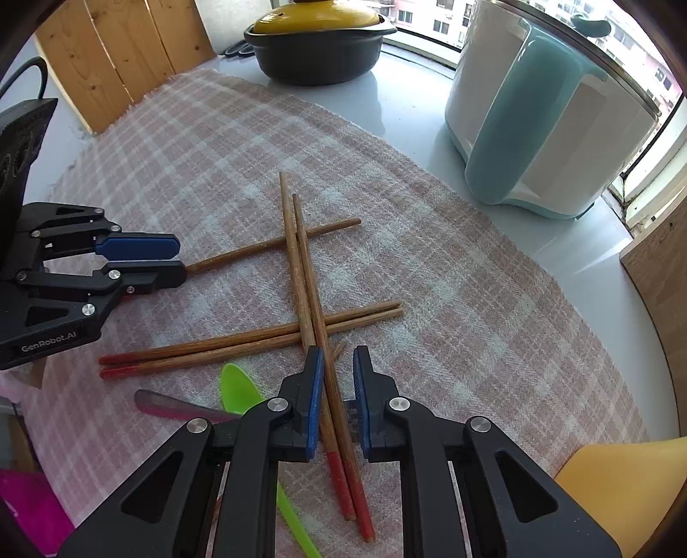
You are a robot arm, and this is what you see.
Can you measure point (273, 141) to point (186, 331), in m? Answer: roughly 0.166m
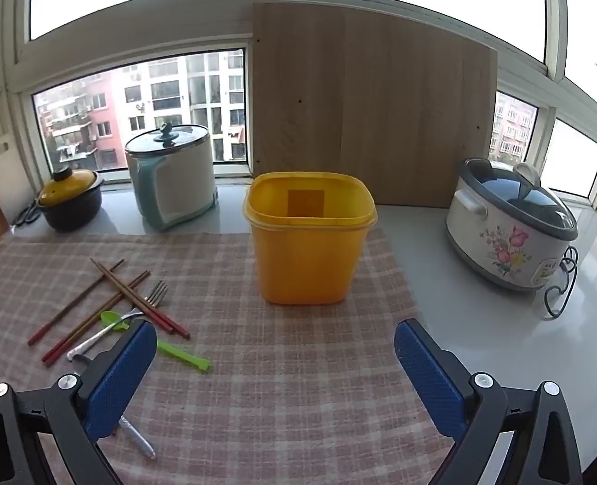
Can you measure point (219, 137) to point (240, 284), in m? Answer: roughly 0.414m
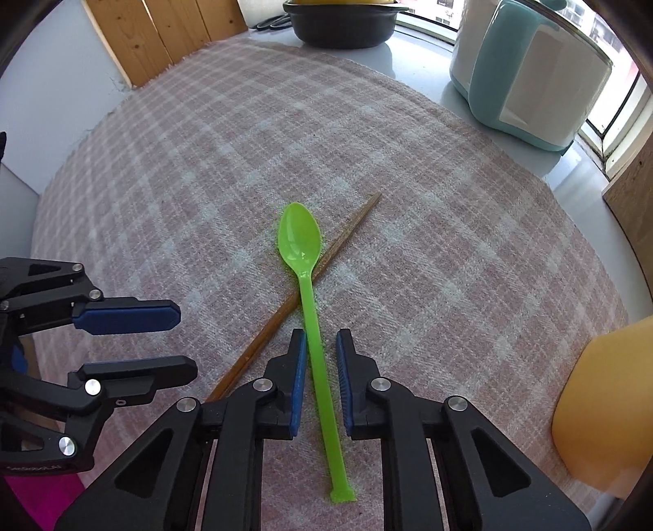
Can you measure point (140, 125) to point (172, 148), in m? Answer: roughly 0.125m
